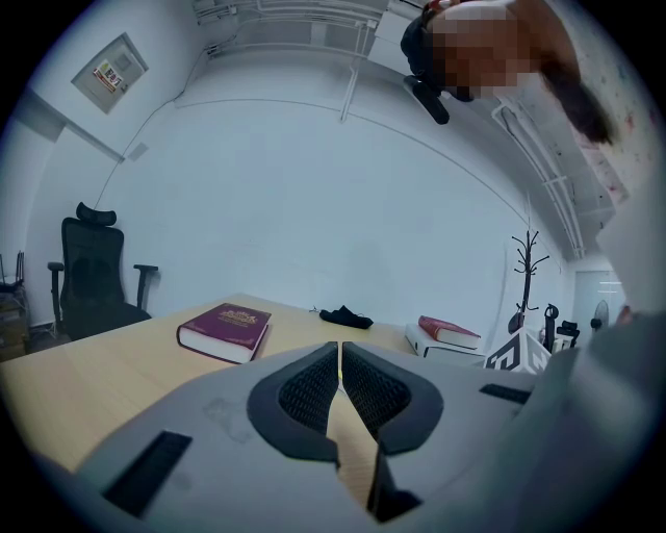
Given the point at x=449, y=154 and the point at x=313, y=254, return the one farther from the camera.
the point at x=449, y=154

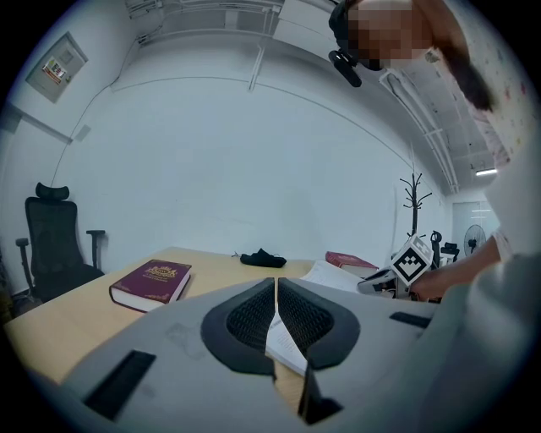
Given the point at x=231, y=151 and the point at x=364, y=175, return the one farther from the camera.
the point at x=364, y=175

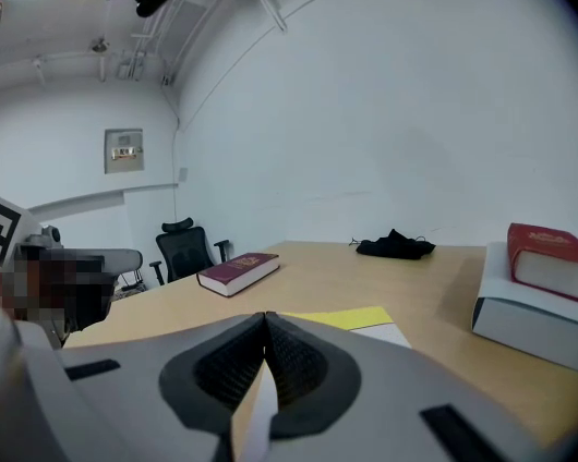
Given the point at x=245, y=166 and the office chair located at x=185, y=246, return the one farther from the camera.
the office chair located at x=185, y=246

